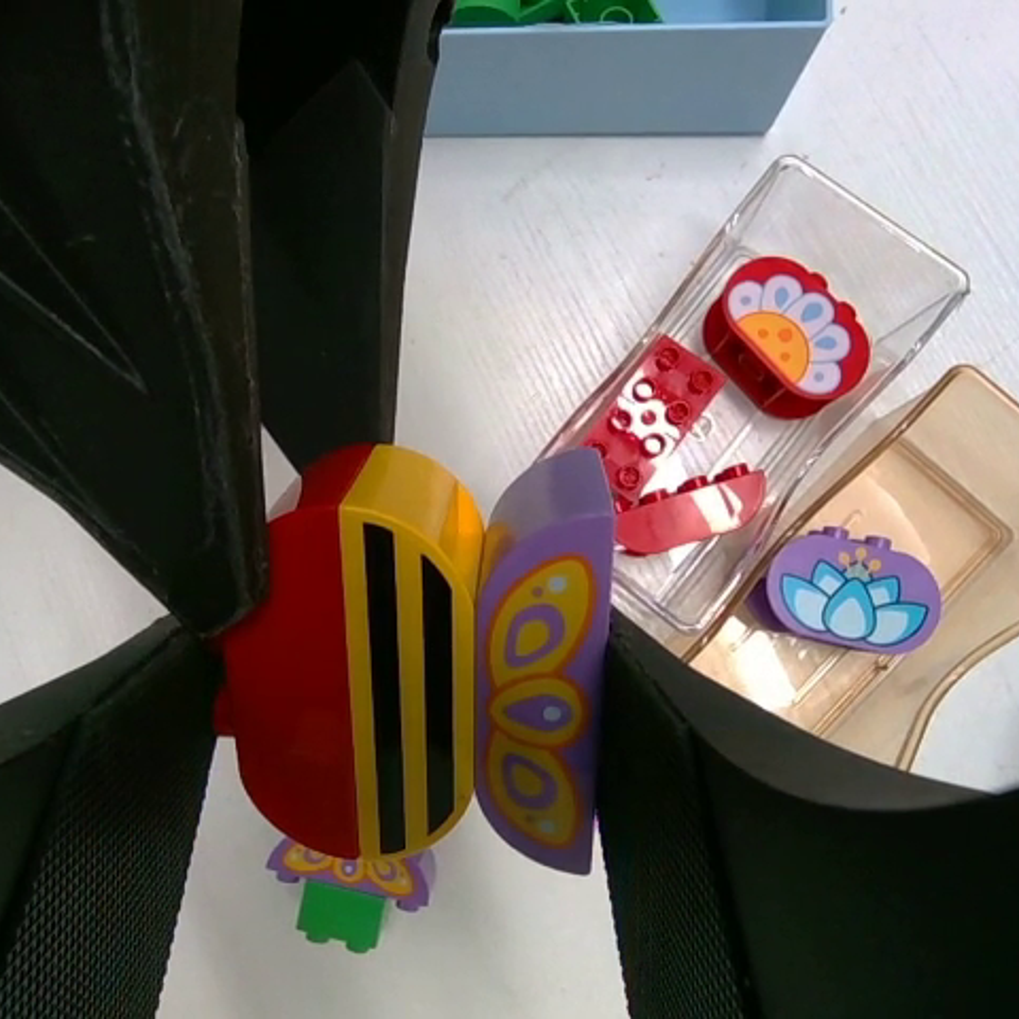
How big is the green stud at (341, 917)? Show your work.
Physical size ≈ 3.1 cm
Edges: (301, 908), (381, 927)
Apparent size = sqrt((381 - 301)^2 + (927 - 908)^2) = 82 px
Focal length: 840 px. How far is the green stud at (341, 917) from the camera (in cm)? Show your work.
Distance = focal length * physical size / apparent size = 840 * 3.1 / 82 = 31.8 cm
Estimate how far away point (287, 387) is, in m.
0.144
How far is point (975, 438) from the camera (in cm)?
30.4
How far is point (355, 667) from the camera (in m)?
0.121
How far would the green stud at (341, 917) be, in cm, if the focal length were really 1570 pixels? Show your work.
Distance = focal length * physical size / apparent size = 1570 * 3.1 / 82 = 59.4 cm
